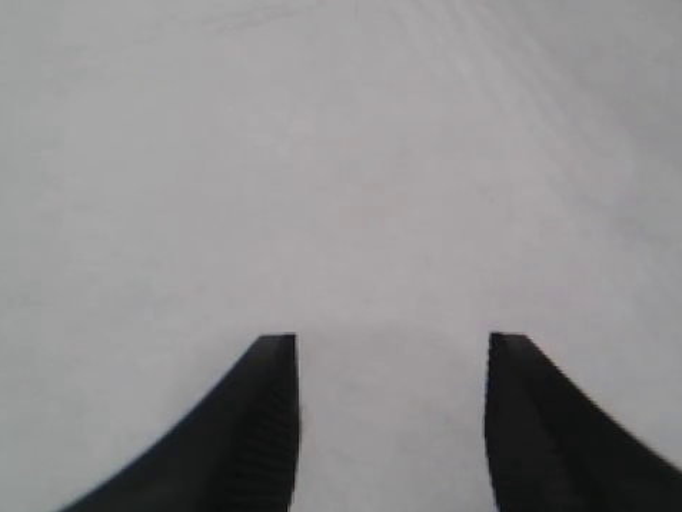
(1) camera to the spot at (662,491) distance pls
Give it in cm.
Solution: 7.2 cm
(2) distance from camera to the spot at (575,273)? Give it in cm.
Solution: 21.8 cm
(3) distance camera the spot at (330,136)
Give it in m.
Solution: 0.252 m
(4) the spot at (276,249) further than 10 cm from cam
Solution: Yes
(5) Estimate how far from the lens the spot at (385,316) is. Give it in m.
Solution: 0.213 m
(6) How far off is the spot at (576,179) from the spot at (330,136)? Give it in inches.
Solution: 3.4 in
